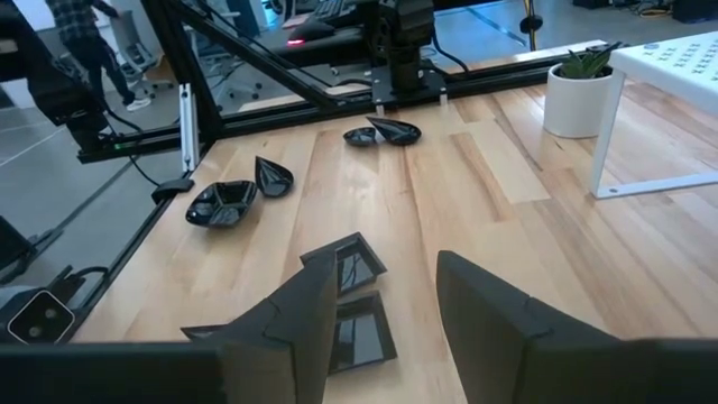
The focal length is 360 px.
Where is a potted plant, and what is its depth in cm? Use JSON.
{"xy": [579, 77], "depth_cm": 42.8}
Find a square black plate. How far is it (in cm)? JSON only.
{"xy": [360, 267], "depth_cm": 32.7}
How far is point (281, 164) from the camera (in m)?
0.544
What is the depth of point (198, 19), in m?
0.561
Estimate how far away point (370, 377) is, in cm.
25.3
